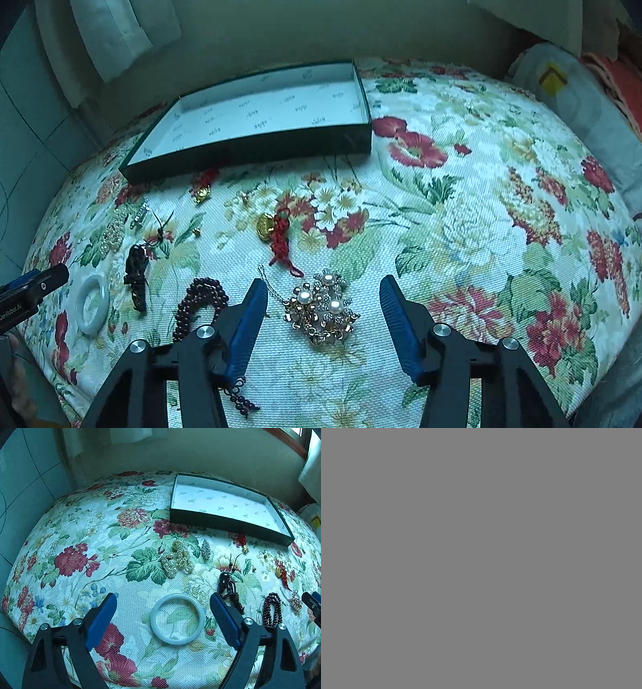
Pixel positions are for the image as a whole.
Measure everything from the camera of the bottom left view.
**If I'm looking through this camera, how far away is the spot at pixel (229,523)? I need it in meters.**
0.224m.

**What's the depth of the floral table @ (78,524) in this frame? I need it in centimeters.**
26.7cm.

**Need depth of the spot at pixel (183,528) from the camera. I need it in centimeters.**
24.8cm.

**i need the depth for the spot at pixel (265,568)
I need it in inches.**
7.7in.

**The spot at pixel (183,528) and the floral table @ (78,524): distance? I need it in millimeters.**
244mm.

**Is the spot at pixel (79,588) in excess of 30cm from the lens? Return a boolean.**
False

